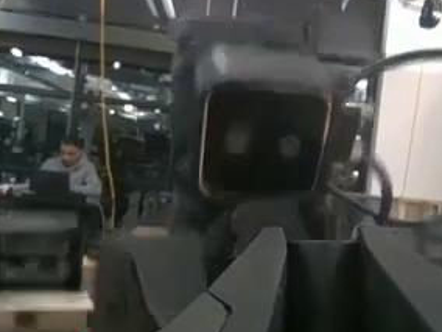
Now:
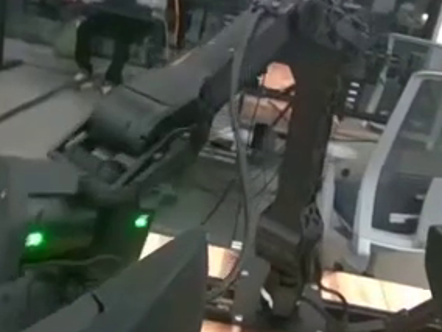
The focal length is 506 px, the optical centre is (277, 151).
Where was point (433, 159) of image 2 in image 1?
hidden
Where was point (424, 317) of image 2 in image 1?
out of view
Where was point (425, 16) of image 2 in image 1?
[356, 173]
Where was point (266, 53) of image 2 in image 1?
moved
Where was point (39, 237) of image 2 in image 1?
out of view
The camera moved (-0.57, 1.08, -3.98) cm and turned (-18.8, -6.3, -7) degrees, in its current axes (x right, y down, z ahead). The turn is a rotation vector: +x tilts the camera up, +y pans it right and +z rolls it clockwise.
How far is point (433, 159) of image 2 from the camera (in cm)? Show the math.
In image 1: hidden, so can't triangulate
Depth ~ 179.8 cm
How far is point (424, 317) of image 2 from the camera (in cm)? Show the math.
In image 1: out of view, so can't triangulate
Depth ~ 66.6 cm
